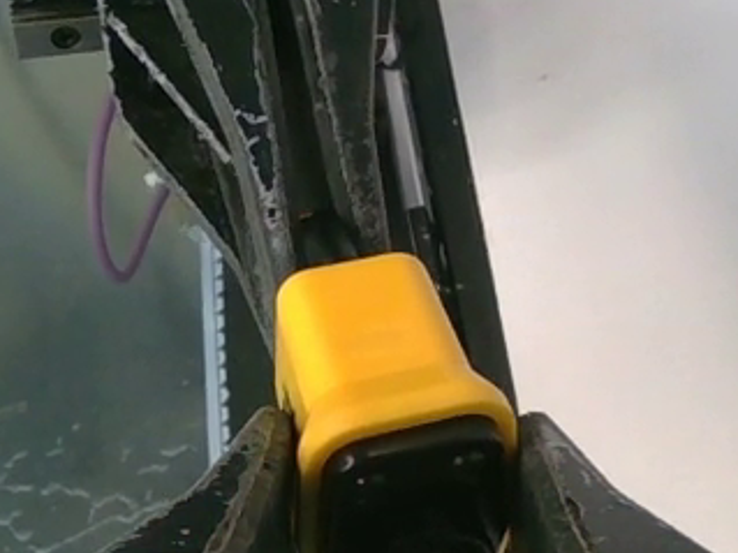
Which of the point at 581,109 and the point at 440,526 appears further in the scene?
the point at 581,109

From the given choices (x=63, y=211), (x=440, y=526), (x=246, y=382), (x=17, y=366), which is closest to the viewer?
(x=440, y=526)

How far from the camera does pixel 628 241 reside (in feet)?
1.604

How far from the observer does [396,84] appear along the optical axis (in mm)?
578

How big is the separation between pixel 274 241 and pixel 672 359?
1.093ft

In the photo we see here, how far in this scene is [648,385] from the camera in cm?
45.0

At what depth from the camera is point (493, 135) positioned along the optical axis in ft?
1.788

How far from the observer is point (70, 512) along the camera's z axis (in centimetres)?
50.4

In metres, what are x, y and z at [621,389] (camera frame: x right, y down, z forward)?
(0.116, 0.052, 0.453)

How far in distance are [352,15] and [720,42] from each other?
16.72 inches

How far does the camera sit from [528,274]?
497 millimetres

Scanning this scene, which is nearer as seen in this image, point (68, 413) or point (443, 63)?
point (68, 413)

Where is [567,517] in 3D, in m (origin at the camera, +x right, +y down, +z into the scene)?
(0.020, 0.024, 0.098)

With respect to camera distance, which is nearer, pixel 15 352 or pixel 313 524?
pixel 313 524

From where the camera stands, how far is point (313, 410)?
12.6 centimetres

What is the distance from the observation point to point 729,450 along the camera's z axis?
1.394 feet

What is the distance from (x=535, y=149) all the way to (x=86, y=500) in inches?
11.63

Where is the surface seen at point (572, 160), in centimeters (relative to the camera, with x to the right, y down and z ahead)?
(10.7, -6.0, 52.2)

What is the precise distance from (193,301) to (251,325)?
0.041 m

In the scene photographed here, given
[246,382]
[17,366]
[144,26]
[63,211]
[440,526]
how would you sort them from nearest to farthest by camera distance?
[440,526], [144,26], [246,382], [17,366], [63,211]

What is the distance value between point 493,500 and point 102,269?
484 millimetres

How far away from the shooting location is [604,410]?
1.478 ft

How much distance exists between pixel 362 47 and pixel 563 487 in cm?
8.4
